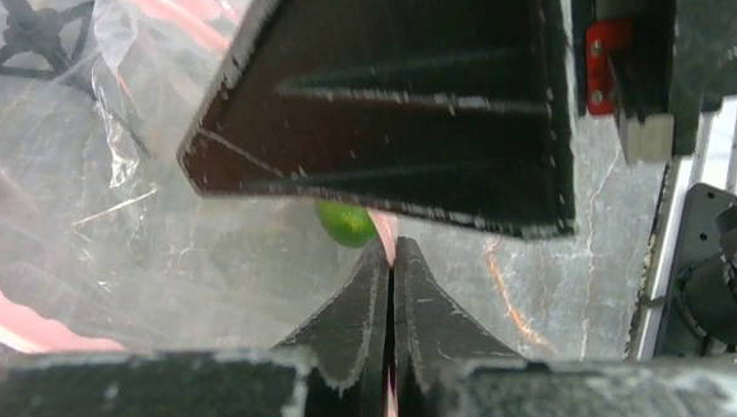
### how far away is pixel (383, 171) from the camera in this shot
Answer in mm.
101 millimeters.

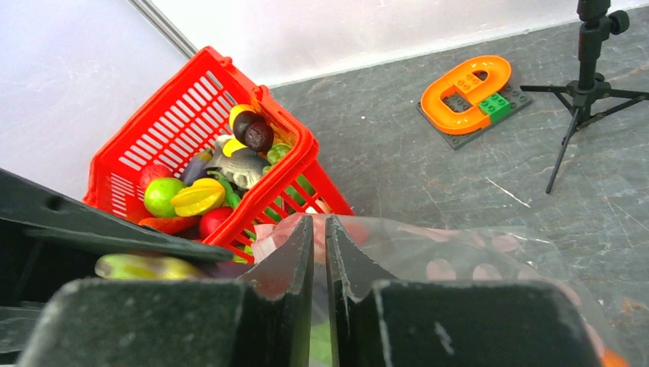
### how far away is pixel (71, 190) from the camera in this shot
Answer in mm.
711 millimeters.

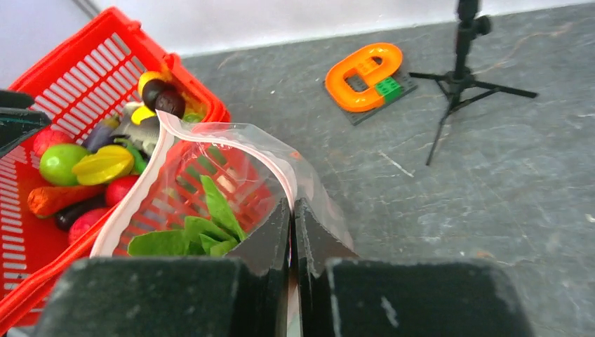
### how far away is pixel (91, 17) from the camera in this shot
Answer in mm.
796 millimeters.

